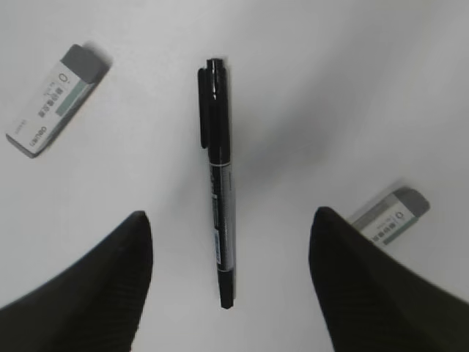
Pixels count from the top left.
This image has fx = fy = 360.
Up-down offset from the TCP line to the pen located at (212,77), per the wrist camera?
4.2 centimetres up.

Side offset from my fingertips to the pen located at (212,77)?
0.7 centimetres to the left.

After a 4 centimetres push forward along its pointing axis, is the end effector still shy of the pen located at (212,77)? Yes or no?
Yes.

